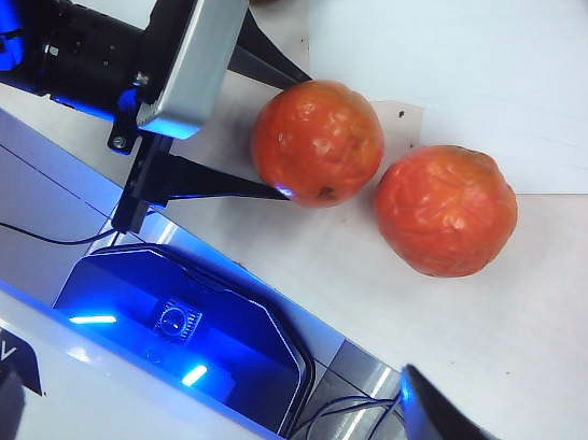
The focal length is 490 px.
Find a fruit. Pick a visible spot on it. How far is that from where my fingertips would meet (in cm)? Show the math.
Where the fingertips would meet: at (209, 370), depth ≈ 9.6 cm
Fruit: at (446, 202), depth ≈ 25.9 cm
Forward = object depth - fingertip depth = 25.9 - 9.6 = 16.3 cm
Right of the fingertips ≈ 11.0 cm
Down from the fingertips ≈ -2.5 cm
Straight-line distance = √(forward² + right² + down²) = √(16.3² + 11.0² + (-2.5)²) = 19.8 cm
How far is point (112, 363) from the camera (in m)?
0.355
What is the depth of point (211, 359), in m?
0.946
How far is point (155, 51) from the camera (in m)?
0.202
